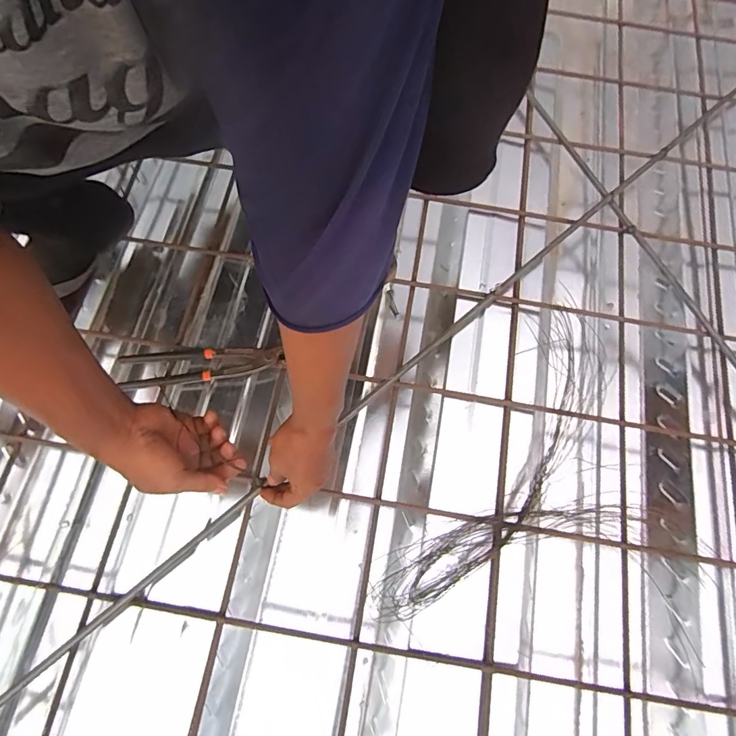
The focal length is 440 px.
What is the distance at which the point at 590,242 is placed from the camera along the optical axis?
0.773m

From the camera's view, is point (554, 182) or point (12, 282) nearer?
point (12, 282)

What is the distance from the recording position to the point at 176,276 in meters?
0.681

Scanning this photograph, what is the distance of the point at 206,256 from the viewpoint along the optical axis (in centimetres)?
67.2

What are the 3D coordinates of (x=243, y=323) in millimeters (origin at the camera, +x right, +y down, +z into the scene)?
(-173, -61, 606)

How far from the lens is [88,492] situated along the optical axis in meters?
0.576

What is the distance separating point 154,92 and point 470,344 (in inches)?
18.59

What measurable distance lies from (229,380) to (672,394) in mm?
627

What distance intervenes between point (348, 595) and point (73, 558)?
36.4 cm

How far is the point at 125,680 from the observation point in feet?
1.540

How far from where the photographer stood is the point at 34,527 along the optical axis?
1.950ft

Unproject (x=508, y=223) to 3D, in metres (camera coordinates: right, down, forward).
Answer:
(0.221, -0.226, 0.685)

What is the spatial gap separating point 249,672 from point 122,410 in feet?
1.154

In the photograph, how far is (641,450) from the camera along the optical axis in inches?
24.72

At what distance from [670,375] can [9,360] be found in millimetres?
778

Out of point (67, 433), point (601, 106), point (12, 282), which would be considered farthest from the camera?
point (601, 106)

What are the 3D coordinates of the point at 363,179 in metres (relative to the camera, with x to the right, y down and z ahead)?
(-0.002, -0.099, 0.230)

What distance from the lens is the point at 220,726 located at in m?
0.492

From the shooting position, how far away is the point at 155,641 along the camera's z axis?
0.481 metres

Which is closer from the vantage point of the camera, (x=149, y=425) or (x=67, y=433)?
(x=67, y=433)

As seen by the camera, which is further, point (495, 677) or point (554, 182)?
point (554, 182)

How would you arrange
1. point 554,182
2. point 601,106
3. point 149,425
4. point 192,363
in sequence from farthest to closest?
point 601,106 > point 554,182 > point 192,363 > point 149,425

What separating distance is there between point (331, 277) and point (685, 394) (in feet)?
1.967
